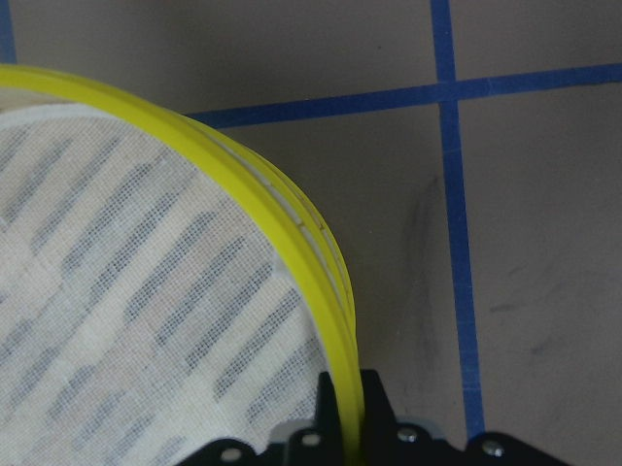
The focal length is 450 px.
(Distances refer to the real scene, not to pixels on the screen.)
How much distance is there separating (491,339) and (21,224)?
22.6 centimetres

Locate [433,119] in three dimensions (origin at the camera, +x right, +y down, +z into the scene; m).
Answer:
(0.063, -0.059, 0.241)

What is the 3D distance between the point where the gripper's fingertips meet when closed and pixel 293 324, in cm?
3.4

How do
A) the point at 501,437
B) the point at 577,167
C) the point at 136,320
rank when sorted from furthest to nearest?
the point at 577,167, the point at 136,320, the point at 501,437

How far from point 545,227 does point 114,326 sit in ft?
0.704

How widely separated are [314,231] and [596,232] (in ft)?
0.588

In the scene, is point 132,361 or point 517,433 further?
point 517,433

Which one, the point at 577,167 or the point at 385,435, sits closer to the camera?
the point at 385,435

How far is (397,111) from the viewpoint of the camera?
242 mm

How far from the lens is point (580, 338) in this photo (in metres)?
0.242

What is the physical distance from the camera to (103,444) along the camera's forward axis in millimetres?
166

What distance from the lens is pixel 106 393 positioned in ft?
0.539

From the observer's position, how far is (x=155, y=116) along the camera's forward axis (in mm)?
118

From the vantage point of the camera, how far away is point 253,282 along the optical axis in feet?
0.508

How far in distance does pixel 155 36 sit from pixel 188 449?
0.686 ft

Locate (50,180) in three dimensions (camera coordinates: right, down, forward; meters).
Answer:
(-0.092, -0.017, 0.154)

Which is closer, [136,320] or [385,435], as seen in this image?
[385,435]

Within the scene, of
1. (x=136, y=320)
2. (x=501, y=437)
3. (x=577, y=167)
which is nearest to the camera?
(x=501, y=437)

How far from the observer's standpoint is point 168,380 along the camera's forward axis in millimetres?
163

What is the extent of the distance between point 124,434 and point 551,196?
0.755 ft

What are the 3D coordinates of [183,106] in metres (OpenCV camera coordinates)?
(-0.074, -0.069, 0.248)

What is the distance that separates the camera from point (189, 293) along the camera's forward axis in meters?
0.158

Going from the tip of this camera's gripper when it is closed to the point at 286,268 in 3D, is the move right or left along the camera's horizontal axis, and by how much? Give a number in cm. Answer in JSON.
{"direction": "left", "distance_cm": 2.1}

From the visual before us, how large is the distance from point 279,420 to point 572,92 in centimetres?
21.9

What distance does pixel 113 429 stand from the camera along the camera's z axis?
165 millimetres

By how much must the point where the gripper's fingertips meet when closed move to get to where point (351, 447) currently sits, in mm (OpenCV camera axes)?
(-1, 2, -32)

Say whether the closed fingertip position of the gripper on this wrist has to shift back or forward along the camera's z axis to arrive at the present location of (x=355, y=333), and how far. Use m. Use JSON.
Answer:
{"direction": "forward", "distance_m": 0.067}
